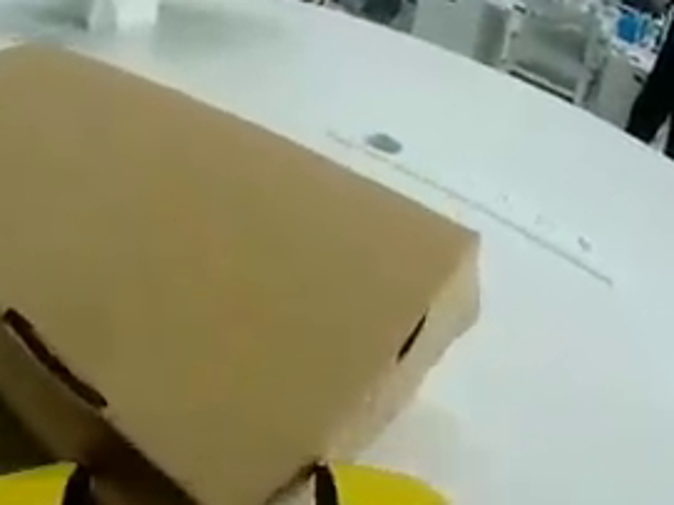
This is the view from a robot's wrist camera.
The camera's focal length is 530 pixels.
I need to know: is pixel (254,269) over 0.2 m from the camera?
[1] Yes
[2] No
2

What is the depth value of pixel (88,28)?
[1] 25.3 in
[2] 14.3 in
1

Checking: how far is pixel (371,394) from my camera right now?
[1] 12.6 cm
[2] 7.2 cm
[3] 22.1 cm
1

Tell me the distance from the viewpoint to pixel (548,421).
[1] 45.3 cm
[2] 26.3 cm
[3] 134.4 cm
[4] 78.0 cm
2

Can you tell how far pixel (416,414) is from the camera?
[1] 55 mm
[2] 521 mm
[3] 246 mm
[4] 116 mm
3

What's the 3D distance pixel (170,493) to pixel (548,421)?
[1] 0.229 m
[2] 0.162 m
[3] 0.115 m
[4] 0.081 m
1

